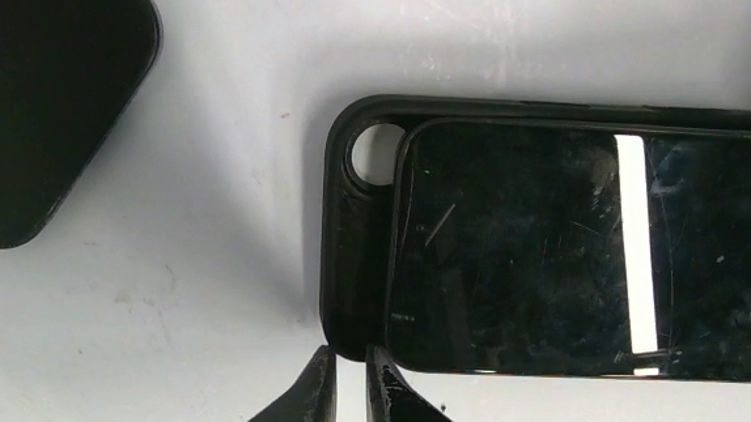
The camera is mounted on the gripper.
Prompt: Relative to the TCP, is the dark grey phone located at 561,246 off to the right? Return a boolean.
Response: true

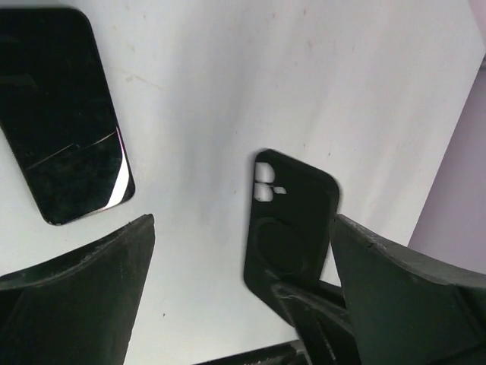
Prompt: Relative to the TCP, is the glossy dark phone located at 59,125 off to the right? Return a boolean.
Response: false

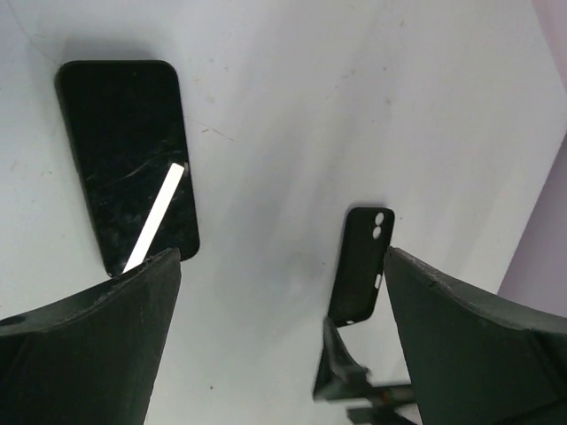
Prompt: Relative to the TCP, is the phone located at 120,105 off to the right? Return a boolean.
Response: false

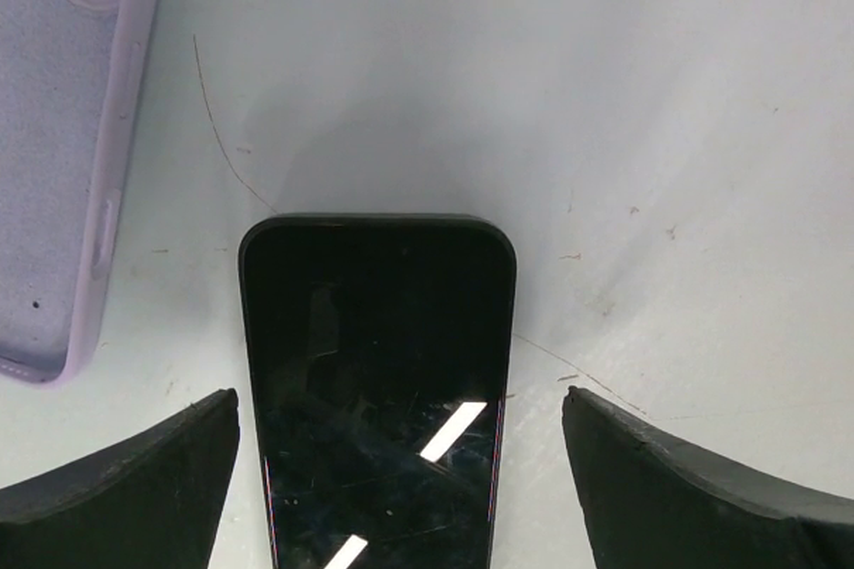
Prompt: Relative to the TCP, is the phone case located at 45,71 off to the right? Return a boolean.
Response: false

